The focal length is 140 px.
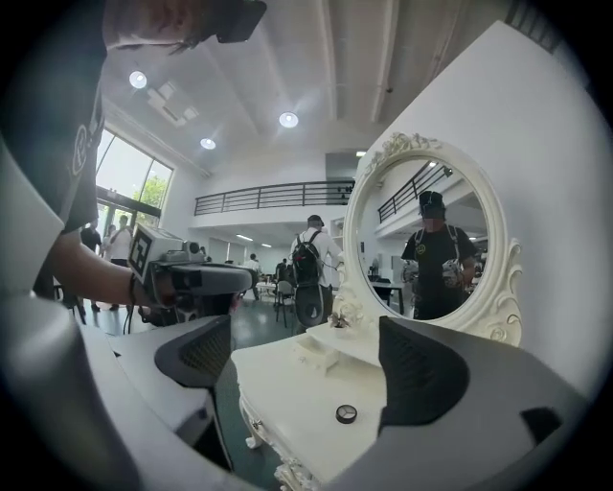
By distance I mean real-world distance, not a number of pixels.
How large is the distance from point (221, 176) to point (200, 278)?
576.8 centimetres

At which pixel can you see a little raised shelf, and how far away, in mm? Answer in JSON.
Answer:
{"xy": [355, 344], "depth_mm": 439}

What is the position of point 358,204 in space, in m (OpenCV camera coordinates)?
(0.221, -0.172, 0.572)

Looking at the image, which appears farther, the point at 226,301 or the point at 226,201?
the point at 226,201

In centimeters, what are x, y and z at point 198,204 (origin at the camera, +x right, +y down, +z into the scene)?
(-381.5, -147.7, 442.6)

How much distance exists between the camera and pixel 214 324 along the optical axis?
63mm

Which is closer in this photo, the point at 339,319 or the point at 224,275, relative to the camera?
the point at 224,275

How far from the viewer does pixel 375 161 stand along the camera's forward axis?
1.635 feet

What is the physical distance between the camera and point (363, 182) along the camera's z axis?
0.549 metres

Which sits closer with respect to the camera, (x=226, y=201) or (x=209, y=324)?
(x=209, y=324)

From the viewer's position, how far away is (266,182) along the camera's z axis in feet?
13.792

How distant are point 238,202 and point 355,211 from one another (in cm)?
444.7

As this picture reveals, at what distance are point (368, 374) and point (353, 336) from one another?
15.6cm

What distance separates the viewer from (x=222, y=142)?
146.88 inches

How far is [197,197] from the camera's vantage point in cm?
448.7

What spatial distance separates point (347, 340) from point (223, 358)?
53.3 cm

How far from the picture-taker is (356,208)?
22.68 inches

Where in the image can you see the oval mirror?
[432,244]

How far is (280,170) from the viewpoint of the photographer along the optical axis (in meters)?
4.238
